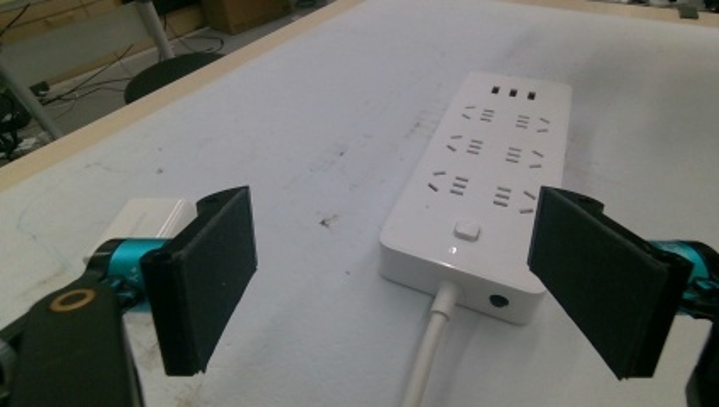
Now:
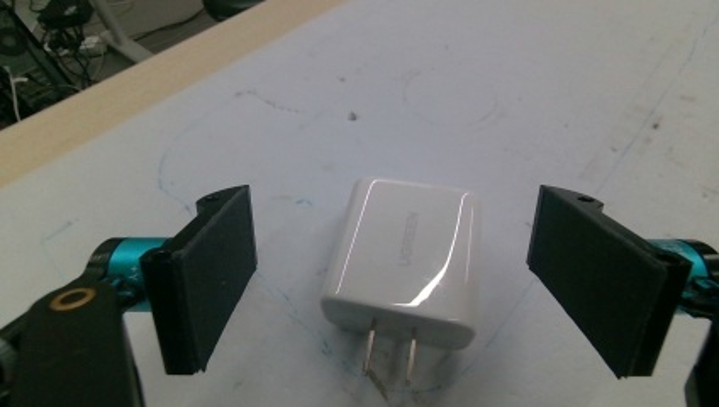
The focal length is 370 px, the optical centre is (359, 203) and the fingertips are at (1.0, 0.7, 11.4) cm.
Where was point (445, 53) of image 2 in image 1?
[233, 124]
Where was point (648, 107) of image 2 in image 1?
[343, 143]
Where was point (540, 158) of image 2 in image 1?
[264, 180]
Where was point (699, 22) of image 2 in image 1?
[397, 90]
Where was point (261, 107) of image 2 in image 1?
[101, 172]
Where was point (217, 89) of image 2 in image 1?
[74, 164]
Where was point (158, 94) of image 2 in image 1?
[34, 174]
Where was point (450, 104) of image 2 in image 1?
[223, 156]
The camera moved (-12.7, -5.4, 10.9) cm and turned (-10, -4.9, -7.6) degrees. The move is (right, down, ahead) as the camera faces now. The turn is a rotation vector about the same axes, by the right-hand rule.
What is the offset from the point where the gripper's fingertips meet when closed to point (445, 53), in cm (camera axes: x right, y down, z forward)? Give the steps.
In image 1: (233, 124)
Lens distortion: small
Without the rotation = (233, 124) rotated by (10, 4.9, 7.6) degrees = (277, 41)
Shift in x = 277 − 445 = -168 px
Pixels from centre = 277 − 359 = -82 px
Depth = (focal length × move right − pixels from centre × move ahead) / shift = (370 × (-12.7) − (-82) × 10.9) / (-168) = (-4699 − (-893.8)) / (-168) = -3805.2 / (-168) = 22.6 cm
Right of the camera = (x − centre x) × depth / focal length = (445 − 359) × 22.6 / 370 = 5.3 cm
Down from the camera = (y − centre y) × depth / focal length = (53 − 203) × 22.6 / 370 = -9.2 cm
From the fingertips = (right, down, depth) − fingertips = (5.3, -9.2, 22.6) − (1.0, 0.7, 11.4) = (4.3, -9.9, 11.2) cm
If I closed now, would that point be between the fingertips? no
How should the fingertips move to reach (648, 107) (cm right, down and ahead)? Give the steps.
In image 1: (343, 143)
Lens distortion: small
Without the rotation = (343, 143) rotated by (10, 4.9, 7.6) degrees = (388, 75)
Shift in x = 388 − 648 = -260 px
Pixels from centre = 388 − 359 = 29 px
Depth = (focal length × move right − pixels from centre × move ahead) / shift = (370 × (-12.7) − 29 × 10.9) / (-260) = (-4699 − 316.1) / (-260) = -5015.1 / (-260) = 19.3 cm
Right of the camera ≈ 15.3 cm
Down from the camera ≈ -5.1 cm
From the fingertips = (right, down, depth) − fingertips = (15.3, -5.1, 19.3) − (1.0, 0.7, 11.4) = (14.3, -5.8, 7.9) cm
If I closed now, would that point be between the fingertips? no
